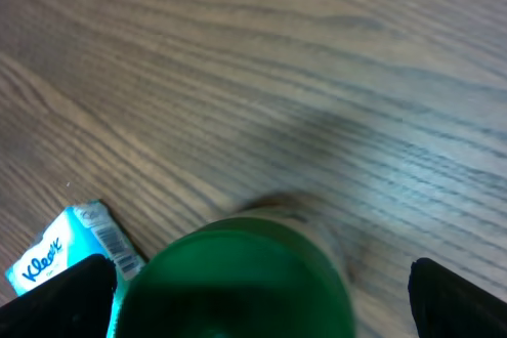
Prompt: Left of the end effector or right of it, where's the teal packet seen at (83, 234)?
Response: Left

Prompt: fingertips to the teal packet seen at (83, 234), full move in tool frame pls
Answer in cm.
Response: Left 9.0 cm; down 3.2 cm; forward 5.7 cm

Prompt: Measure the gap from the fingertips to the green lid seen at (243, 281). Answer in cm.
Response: Approx. 1.2 cm

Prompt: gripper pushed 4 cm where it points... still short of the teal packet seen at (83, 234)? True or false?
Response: True

